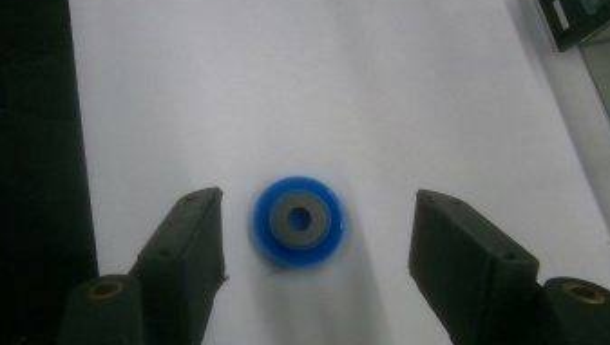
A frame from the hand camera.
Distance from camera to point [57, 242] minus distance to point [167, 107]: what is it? 1.8 inches farther.
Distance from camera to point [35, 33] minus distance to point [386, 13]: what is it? 4.0 inches farther.
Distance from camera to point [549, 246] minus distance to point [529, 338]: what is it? 2.7 inches farther.
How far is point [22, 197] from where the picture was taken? The depth is 7.1 inches.
